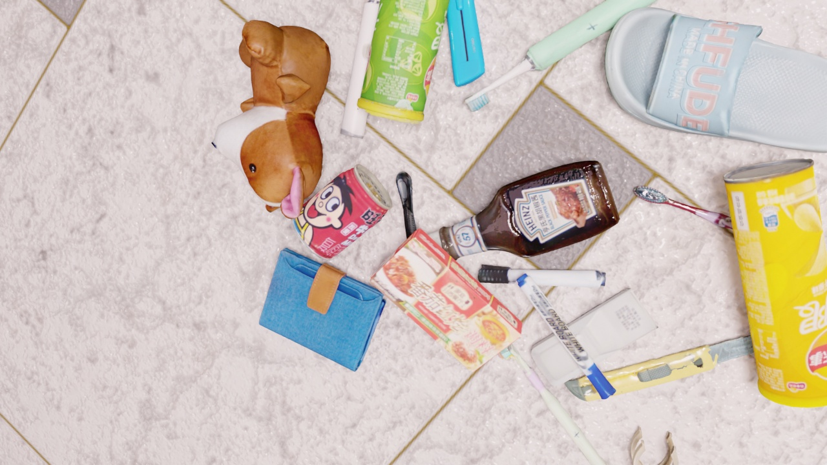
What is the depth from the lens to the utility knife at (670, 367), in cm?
60.6
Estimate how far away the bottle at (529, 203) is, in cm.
60.9
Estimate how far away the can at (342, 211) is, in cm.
64.1
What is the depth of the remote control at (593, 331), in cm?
61.2
